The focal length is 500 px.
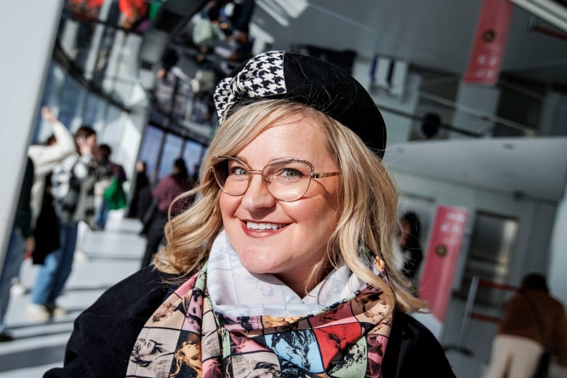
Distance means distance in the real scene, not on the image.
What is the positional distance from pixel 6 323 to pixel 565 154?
383 inches

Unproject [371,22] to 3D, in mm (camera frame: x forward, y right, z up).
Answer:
(3988, 707, 1329)

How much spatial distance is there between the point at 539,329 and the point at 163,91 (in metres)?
3.73

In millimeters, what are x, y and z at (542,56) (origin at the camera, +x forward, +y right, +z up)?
(6227, 3238, 1657)

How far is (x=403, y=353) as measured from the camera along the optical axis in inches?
50.6

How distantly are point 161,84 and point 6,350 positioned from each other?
2348 mm

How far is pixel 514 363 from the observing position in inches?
174

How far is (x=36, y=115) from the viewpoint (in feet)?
5.98

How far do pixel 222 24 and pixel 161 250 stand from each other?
2.49 meters

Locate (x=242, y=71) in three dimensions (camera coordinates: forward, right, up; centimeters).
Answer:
(124, -10, 29)

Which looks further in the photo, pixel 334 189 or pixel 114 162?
pixel 114 162

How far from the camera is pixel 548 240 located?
53.8 ft

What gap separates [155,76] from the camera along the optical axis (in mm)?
4156

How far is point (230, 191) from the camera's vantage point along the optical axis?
1271 mm

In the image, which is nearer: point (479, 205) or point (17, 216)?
point (17, 216)

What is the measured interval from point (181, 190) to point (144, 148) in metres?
0.58

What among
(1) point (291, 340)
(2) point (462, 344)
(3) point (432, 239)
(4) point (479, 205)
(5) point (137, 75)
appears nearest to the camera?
(1) point (291, 340)

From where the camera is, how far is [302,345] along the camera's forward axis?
3.87ft

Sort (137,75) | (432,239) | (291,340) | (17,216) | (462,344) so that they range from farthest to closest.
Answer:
(462,344)
(432,239)
(137,75)
(17,216)
(291,340)

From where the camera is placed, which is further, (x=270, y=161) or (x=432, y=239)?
(x=432, y=239)

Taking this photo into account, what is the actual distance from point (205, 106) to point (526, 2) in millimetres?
2139

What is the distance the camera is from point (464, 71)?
5.65 metres

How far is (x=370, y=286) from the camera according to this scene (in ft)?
4.29
